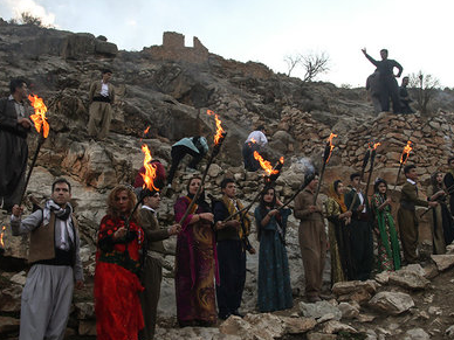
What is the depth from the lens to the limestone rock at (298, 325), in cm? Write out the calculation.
Edge pixels: (284, 325), (317, 324)
Real span across the view: about 33.1 cm
Span in the image = sqrt((317 - 284)^2 + (325 - 324)^2) = 33 px
Focal length: about 400 px
Depth = focal length * real span / span in the image = 400 * 33.1 / 33 = 401.2 cm
